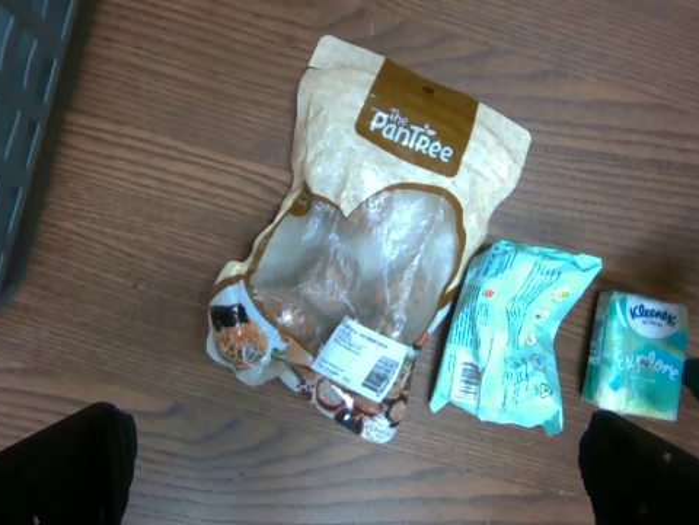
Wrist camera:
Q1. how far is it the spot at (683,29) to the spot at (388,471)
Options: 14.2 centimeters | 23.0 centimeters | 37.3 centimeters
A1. 37.3 centimeters

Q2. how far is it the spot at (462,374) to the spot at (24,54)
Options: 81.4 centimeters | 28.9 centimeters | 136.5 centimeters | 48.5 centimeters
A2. 28.9 centimeters

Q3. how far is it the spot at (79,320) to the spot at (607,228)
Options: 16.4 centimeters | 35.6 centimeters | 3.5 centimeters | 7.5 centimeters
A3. 35.6 centimeters

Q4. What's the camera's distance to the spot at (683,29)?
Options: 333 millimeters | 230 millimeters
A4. 333 millimeters

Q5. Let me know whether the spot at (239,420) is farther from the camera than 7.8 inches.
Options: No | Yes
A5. Yes

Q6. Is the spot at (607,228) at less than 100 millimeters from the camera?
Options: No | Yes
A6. No

